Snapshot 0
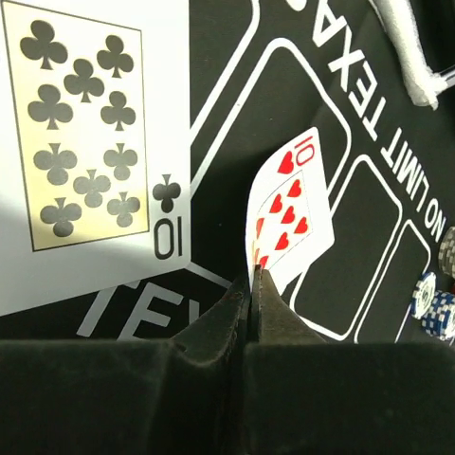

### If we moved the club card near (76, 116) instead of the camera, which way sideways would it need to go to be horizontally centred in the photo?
right

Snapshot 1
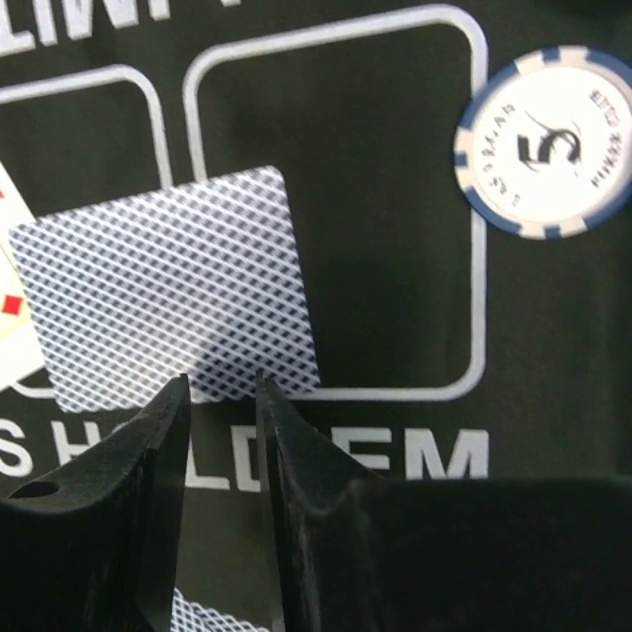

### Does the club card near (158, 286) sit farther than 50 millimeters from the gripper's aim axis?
no

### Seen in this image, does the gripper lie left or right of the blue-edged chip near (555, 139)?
left

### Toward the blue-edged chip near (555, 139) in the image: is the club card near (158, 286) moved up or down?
up

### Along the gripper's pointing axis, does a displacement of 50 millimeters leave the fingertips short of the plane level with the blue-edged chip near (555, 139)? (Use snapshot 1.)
no

